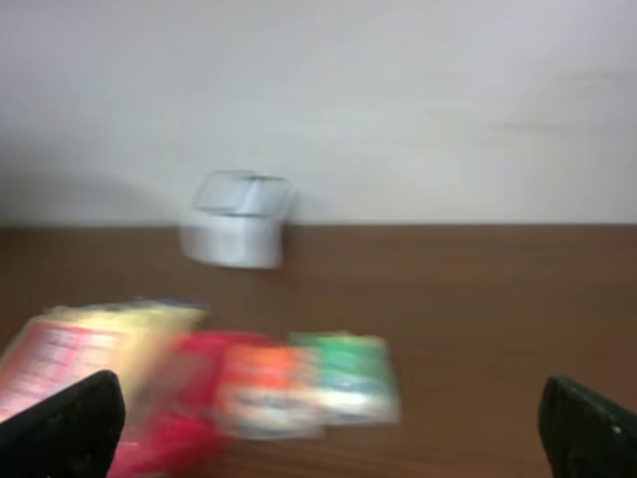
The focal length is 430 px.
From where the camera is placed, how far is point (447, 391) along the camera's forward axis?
0.33 metres

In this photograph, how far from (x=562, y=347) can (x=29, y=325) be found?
21.42 inches

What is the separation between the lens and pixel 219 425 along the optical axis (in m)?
0.31

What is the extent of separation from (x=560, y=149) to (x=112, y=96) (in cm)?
64.5

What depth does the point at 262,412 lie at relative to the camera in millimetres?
304

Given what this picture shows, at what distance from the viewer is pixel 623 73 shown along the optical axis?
0.49 meters

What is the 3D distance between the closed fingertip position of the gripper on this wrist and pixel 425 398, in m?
0.26

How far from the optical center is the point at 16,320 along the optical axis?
499 mm

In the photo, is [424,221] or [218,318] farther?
[424,221]

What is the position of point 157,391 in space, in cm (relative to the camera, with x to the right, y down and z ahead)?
(-11.9, 11.3, 32.1)

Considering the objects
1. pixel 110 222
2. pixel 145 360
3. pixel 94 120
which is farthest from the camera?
pixel 110 222

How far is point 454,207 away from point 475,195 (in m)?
0.03

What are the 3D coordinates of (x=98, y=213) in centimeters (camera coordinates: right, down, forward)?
(-38.6, -4.5, 76.4)

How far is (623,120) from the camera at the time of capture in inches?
20.29

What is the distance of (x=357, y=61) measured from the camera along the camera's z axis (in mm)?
556

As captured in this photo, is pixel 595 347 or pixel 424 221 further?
pixel 424 221

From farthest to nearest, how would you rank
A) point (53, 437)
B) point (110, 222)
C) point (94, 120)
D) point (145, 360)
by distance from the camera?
point (110, 222)
point (94, 120)
point (145, 360)
point (53, 437)

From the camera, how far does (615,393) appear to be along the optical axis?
1.021 feet

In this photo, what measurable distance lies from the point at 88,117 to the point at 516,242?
0.66 metres

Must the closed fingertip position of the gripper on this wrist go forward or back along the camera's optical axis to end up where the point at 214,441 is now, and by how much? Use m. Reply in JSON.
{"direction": "forward", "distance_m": 0.210}

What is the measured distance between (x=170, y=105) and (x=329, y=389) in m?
0.51

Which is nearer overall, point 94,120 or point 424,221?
point 424,221

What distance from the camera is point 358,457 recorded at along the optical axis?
0.29 m

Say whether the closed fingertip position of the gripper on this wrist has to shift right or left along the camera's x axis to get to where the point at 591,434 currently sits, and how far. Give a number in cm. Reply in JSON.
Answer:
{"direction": "right", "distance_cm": 4.7}

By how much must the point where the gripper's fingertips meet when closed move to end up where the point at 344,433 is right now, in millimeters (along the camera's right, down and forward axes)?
(17, 106, 215)

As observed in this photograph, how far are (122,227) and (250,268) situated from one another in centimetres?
30.8

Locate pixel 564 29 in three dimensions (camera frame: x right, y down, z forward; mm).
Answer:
(287, -244, 489)
